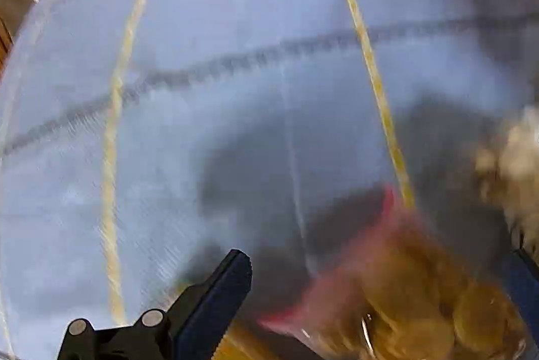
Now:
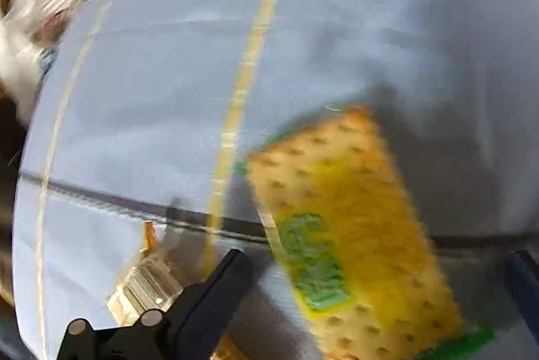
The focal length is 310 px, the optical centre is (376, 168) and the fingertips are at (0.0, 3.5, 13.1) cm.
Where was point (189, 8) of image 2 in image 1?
[53, 188]
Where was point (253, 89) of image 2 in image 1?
[121, 276]
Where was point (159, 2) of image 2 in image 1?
[29, 181]
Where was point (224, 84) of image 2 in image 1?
[99, 272]
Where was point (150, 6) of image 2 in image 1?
[24, 186]
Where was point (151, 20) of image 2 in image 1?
[28, 202]
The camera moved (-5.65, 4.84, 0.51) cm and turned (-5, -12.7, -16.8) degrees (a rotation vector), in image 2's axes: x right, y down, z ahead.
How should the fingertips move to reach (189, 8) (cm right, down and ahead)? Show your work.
Match in image 1: (53, 188)
Lens distortion: too large to triangulate
Depth by eye ≈ 16.0 cm
Right of the camera ≈ -12.6 cm
Down from the camera ≈ -10.8 cm
Offset = (right, down, depth) − fingertips = (-12.6, -10.8, 16.0) − (0.0, 3.5, 13.1) = (-12.6, -14.3, 2.9) cm
Between the fingers? no
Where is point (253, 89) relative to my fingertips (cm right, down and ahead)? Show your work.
Match in image 1: (121, 276)
Lens distortion: too large to triangulate
Depth by eye ≈ 14.3 cm
Right of the camera ≈ -6.1 cm
Down from the camera ≈ -4.0 cm
Offset = (right, down, depth) − fingertips = (-6.1, -4.0, 14.3) − (0.0, 3.5, 13.1) = (-6.1, -7.5, 1.2) cm
Between the fingers? no
